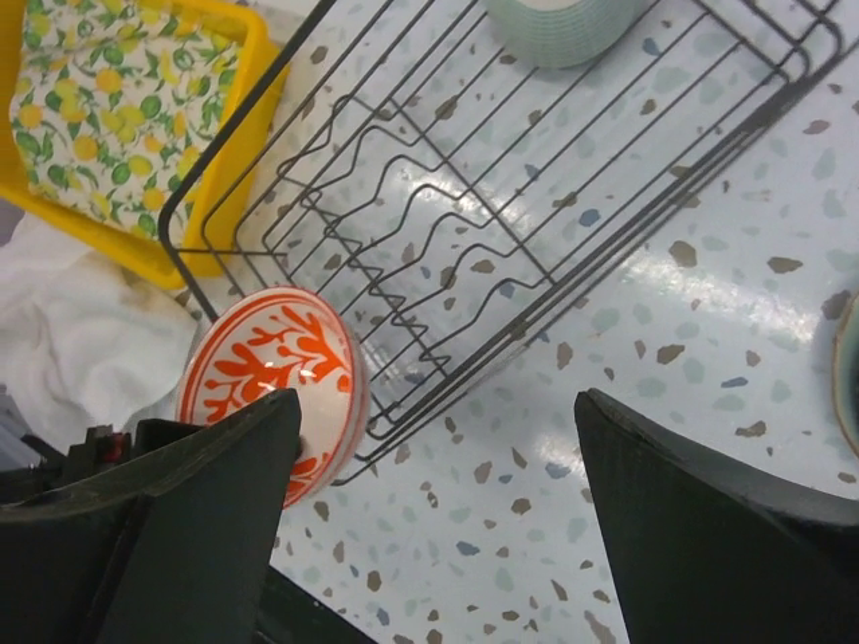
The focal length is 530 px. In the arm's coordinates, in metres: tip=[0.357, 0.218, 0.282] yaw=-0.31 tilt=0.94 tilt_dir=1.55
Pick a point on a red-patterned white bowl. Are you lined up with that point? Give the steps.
Red-patterned white bowl: pixel (282, 338)
Going straight down, the gripper lands at: (568, 356)
Gap right in the image ≈ -0.135 m
Gap up in the image ≈ 0.014 m
Image right, in the arm's axes = (cos(yaw), sin(yaw)) = (cos(-0.31), sin(-0.31)) = (0.952, -0.305)
Image up, in the arm's axes = (-sin(yaw), cos(yaw)) = (0.305, 0.952)
Move = gap right × image right + gap up × image up = -0.135 × (0.952, -0.305) + 0.014 × (0.305, 0.952) = (-0.124, 0.055) m
New position = tip + move = (0.357, 0.218) + (-0.124, 0.055) = (0.233, 0.273) m
Length of the move = √((-0.124)² + 0.055²) = 0.136 m
Lined up (within 0.02 m)? 0.136 ≥ 0.02, so no
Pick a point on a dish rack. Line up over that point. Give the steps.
Dish rack: pixel (451, 188)
Going straight down, the gripper lands at: (568, 356)
Gap right in the image ≈ -0.093 m
Gap up in the image ≈ 0.135 m
Image right, in the arm's axes = (cos(yaw), sin(yaw)) = (cos(-0.31), sin(-0.31)) = (0.952, -0.305)
Image up, in the arm's axes = (-sin(yaw), cos(yaw)) = (0.305, 0.952)
Move = gap right × image right + gap up × image up = -0.093 × (0.952, -0.305) + 0.135 × (0.305, 0.952) = (-0.047, 0.157) m
New position = tip + move = (0.357, 0.218) + (-0.047, 0.157) = (0.310, 0.375) m
Length of the move = √((-0.047)² + 0.157²) = 0.164 m
Lined up before the move (within 0.02 m)? 0.164 ≥ 0.02, so no
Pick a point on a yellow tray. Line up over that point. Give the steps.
Yellow tray: pixel (236, 23)
Going straight down, the gripper lands at: (568, 356)
Gap right in the image ≈ -0.264 m
Gap up in the image ≈ 0.279 m
Image right, in the arm's axes = (cos(yaw), sin(yaw)) = (cos(-0.31), sin(-0.31)) = (0.952, -0.305)
Image up, in the arm's axes = (-sin(yaw), cos(yaw)) = (0.305, 0.952)
Move = gap right × image right + gap up × image up = -0.264 × (0.952, -0.305) + 0.279 × (0.305, 0.952) = (-0.166, 0.346) m
New position = tip + move = (0.357, 0.218) + (-0.166, 0.346) = (0.191, 0.564) m
Length of the move = √((-0.166)² + 0.346²) = 0.384 m
Lined up before the move (within 0.02 m)? 0.384 ≥ 0.02, so no
